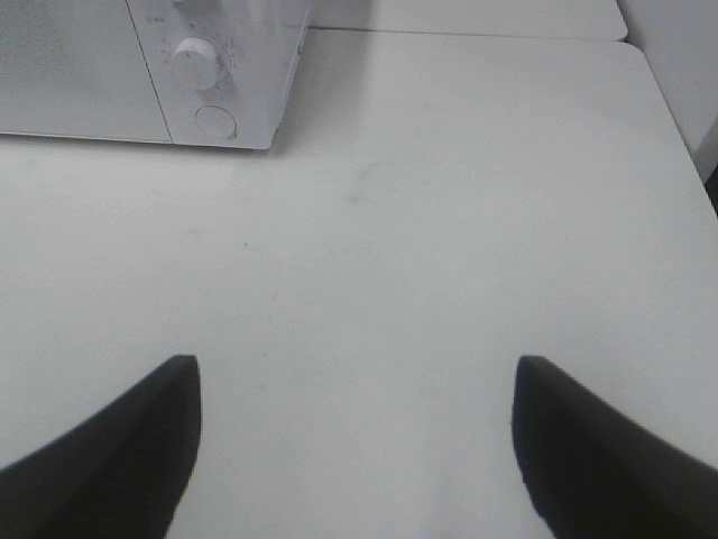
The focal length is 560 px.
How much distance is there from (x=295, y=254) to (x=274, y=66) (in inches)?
6.82

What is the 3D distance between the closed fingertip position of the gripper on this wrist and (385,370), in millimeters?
280

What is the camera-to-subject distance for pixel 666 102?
0.602 m

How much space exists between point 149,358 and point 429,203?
0.262 m

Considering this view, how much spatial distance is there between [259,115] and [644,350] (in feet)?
1.174

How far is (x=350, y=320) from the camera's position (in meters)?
0.421

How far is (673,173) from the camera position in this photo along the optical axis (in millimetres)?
527

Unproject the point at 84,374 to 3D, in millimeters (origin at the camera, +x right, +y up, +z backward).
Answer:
(-191, -88, -393)

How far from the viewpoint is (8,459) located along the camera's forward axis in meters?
0.356

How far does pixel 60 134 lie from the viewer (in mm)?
528

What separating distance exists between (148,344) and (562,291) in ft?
1.032

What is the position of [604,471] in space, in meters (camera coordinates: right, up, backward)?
(0.037, -0.033, -0.085)

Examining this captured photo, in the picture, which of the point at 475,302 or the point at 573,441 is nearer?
the point at 573,441

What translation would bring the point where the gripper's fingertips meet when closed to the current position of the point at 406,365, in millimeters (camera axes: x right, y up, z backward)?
(33, -52, -277)

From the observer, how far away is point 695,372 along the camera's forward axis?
0.395 metres

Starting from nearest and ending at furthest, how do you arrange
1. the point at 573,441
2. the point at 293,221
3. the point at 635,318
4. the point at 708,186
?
the point at 573,441 → the point at 635,318 → the point at 293,221 → the point at 708,186

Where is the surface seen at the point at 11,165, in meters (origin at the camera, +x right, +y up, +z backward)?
(-0.326, 0.077, -0.531)

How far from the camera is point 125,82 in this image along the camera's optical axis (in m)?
0.477

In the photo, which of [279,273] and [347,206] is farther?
[347,206]

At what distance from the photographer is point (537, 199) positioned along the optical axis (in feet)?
1.656

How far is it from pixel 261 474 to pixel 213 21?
0.323 meters

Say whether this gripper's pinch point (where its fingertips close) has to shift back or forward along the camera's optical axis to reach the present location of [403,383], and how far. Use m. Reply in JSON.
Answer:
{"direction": "forward", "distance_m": 0.268}

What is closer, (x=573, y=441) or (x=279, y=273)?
(x=573, y=441)

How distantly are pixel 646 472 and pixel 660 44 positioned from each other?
0.674 metres

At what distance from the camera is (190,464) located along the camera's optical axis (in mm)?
110

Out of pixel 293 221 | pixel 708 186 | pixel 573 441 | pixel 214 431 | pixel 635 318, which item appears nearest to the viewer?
pixel 573 441

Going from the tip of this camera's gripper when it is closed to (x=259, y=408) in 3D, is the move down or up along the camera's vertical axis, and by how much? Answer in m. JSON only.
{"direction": "down", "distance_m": 0.076}
